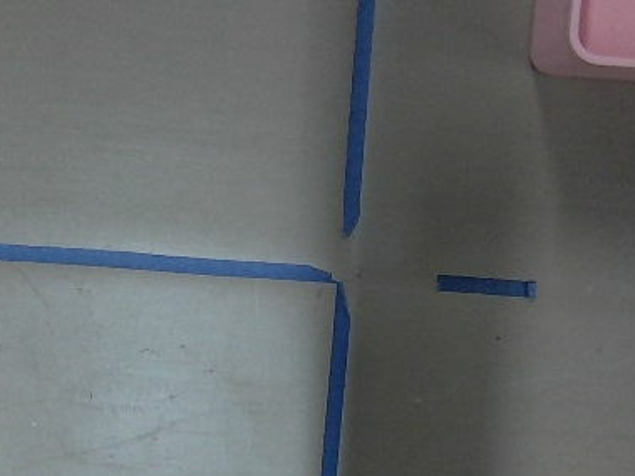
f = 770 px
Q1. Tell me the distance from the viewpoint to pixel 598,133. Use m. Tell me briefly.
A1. Roughly 0.461m from the viewpoint.

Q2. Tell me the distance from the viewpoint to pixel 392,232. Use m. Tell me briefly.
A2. Roughly 0.467m from the viewpoint.

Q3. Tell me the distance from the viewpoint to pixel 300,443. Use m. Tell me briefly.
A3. Roughly 0.480m from the viewpoint.

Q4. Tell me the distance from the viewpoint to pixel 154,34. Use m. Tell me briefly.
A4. Roughly 0.458m from the viewpoint.

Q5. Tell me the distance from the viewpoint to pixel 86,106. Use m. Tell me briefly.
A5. Roughly 0.462m from the viewpoint.

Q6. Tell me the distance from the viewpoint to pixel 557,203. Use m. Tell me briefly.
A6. Roughly 0.465m from the viewpoint.

